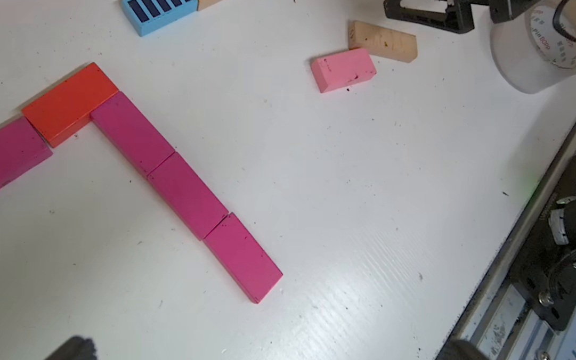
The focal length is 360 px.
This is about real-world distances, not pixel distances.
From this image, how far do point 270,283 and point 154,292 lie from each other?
3.24 inches

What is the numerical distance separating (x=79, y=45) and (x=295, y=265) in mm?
237

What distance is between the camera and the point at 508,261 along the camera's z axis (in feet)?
1.200

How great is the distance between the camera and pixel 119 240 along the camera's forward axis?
0.250 meters

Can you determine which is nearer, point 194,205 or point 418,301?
point 194,205

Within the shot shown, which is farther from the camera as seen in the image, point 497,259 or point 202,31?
point 497,259

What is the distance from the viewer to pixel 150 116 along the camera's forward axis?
27.5 cm

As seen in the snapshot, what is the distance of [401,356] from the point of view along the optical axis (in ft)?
1.003

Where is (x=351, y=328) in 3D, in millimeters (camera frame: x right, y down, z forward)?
(50, 110, 296)

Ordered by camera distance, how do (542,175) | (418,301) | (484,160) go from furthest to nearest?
(542,175) > (484,160) > (418,301)

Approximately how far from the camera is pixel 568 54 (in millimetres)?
428

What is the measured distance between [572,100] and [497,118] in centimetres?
13.9

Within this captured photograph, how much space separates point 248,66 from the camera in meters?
0.315

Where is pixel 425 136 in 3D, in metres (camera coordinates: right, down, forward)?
(0.139, -0.043, 0.368)

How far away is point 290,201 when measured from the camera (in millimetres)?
301

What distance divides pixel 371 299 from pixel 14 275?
10.28 inches

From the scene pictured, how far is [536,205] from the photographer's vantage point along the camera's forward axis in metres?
0.397

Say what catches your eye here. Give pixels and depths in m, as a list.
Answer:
- red block (71, 104): 0.245 m
